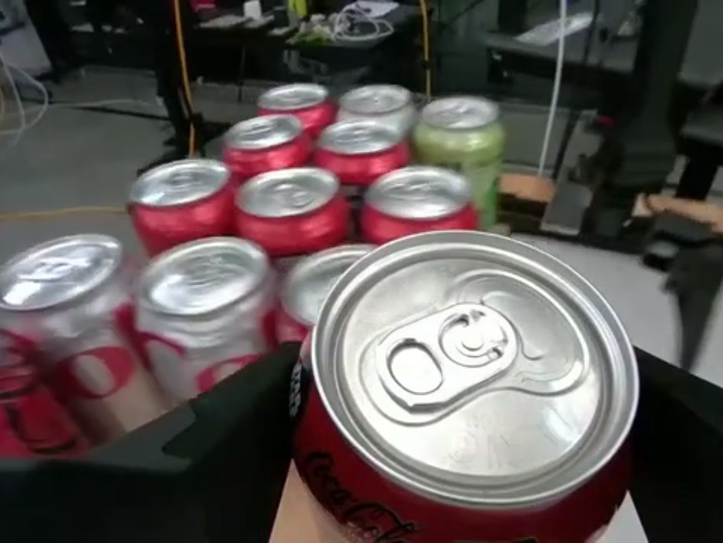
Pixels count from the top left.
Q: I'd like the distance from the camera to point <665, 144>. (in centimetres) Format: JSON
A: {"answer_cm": 54.9}
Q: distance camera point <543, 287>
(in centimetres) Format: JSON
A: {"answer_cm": 9.0}
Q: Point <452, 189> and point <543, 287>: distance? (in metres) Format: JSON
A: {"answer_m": 0.181}
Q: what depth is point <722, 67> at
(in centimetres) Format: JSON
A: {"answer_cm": 79.5}
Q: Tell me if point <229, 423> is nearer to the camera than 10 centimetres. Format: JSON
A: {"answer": true}
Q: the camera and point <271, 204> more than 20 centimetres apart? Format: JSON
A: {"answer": true}
